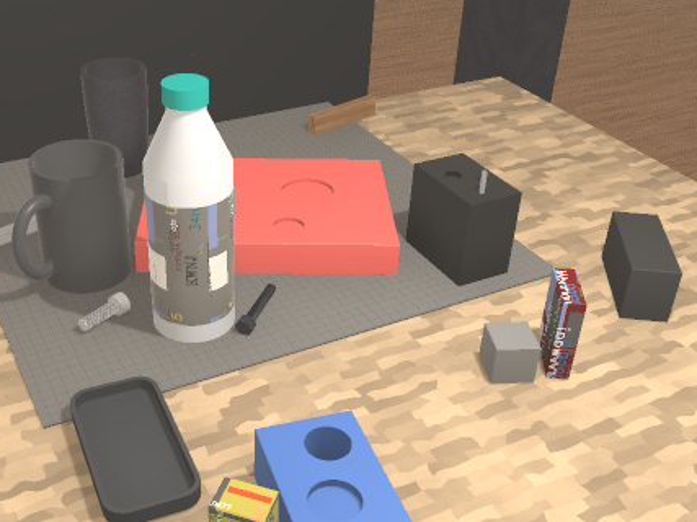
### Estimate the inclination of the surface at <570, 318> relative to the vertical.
0°

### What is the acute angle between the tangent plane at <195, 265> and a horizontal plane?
90°

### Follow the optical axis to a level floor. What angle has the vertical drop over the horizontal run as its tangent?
33°

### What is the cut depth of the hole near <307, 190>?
3 millimeters

